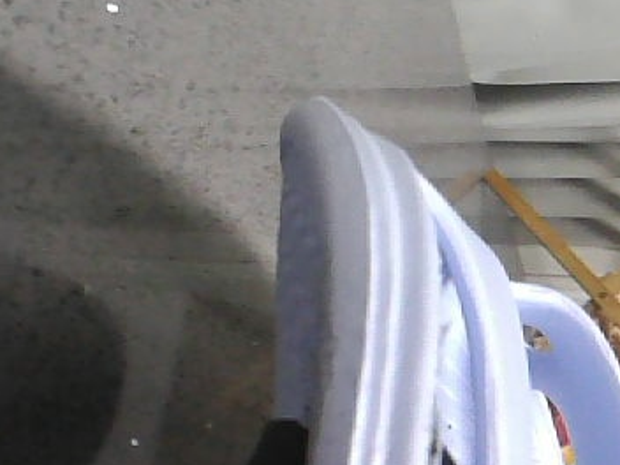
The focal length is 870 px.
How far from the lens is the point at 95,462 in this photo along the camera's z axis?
0.255 metres

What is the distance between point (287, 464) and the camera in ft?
0.323

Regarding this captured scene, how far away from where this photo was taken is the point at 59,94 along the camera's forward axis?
237 mm

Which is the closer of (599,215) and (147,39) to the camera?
(147,39)

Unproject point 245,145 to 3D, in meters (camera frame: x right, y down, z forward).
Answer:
(-0.025, -0.035, 0.347)

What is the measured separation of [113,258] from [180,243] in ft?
0.135

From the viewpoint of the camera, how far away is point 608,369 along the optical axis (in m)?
0.227

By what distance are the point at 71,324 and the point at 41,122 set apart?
0.056 metres

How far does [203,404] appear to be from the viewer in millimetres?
316

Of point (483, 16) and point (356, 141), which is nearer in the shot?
point (356, 141)

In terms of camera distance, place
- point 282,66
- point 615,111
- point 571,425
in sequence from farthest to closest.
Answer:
point 615,111
point 282,66
point 571,425

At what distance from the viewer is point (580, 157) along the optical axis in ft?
3.396

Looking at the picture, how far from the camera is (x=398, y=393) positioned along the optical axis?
0.098 m

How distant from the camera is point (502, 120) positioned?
37.71 inches

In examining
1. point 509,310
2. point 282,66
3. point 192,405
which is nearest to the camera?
point 509,310

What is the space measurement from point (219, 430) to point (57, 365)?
0.342 ft

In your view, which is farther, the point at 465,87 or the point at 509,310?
the point at 465,87

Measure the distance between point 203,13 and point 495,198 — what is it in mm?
775

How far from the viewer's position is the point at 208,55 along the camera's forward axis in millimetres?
317

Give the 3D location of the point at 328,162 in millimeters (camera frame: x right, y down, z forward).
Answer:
(3, -10, 122)

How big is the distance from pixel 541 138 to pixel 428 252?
93.3cm

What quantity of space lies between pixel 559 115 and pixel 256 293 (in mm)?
661

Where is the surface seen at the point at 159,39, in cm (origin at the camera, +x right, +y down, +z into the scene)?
(-4.8, -6.2, 28.5)
